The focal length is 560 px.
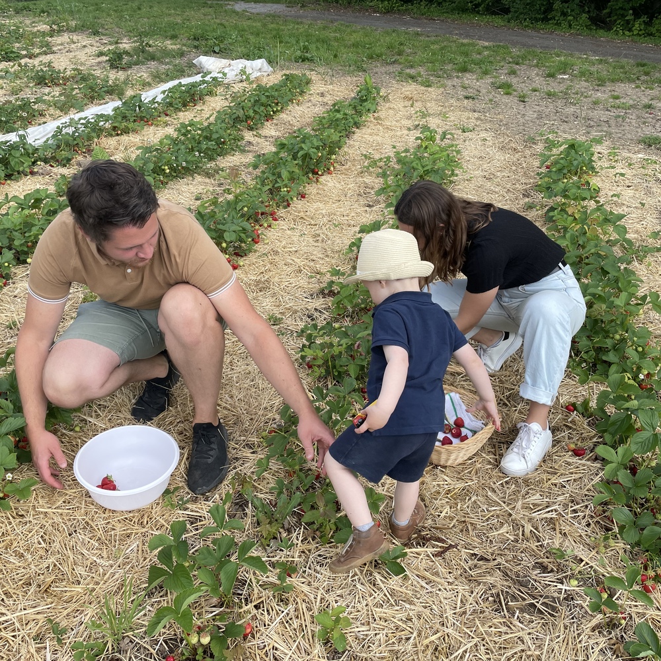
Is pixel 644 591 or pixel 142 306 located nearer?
pixel 644 591

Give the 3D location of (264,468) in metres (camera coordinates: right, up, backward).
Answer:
(-0.29, -0.60, -2.45)

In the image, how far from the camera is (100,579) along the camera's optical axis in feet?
7.34

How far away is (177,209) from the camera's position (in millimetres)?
2566

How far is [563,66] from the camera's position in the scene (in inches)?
400

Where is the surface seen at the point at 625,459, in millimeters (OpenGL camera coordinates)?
(1232, -537, -2342)

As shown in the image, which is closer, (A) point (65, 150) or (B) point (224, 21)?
(A) point (65, 150)

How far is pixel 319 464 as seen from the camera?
2379 mm

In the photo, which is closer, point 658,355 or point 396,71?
point 658,355

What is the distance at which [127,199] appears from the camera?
6.90ft

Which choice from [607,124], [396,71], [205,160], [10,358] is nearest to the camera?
[10,358]

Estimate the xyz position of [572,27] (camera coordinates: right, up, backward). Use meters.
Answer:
(6.31, 7.92, -14.66)

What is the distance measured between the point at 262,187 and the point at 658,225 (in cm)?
355

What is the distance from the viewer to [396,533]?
238 cm

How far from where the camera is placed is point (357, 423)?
1931mm

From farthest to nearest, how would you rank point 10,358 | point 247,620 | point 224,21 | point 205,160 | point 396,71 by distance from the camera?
point 224,21
point 396,71
point 205,160
point 10,358
point 247,620

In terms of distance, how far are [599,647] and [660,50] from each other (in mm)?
13785

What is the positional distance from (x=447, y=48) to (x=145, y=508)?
39.0 feet

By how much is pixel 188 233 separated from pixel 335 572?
1540mm

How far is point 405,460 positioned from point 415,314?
0.56 m

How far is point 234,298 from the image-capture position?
2508 mm

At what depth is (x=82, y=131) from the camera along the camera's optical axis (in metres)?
6.41

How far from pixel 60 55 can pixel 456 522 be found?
1193cm
